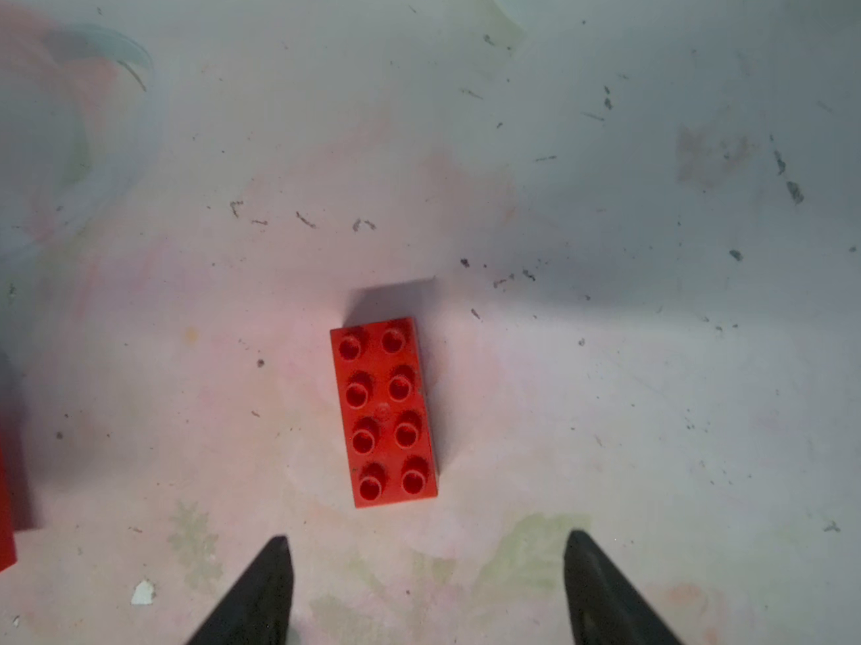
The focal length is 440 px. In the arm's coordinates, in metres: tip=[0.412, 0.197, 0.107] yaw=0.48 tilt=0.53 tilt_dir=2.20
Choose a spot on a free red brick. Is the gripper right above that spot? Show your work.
Free red brick: pixel (384, 412)
Spot straight below the gripper: (436, 456)
Gap right in the image ≈ -0.019 m
Gap up in the image ≈ 0.015 m
Image right, in the arm's axes = (cos(yaw), sin(yaw)) = (cos(0.48), sin(0.48)) = (0.887, 0.462)
Image up, in the arm's axes = (-sin(yaw), cos(yaw)) = (-0.462, 0.887)
Move = gap right × image right + gap up × image up = -0.019 × (0.887, 0.462) + 0.015 × (-0.462, 0.887) = (-0.024, 0.005) m
Target = tip + move = (0.412, 0.197) + (-0.024, 0.005) = (0.388, 0.202) m
Distance to move = √((-0.024)² + 0.005²) = 0.025 m
Lined up (within 0.02 m)? 0.025 ≥ 0.02, so no
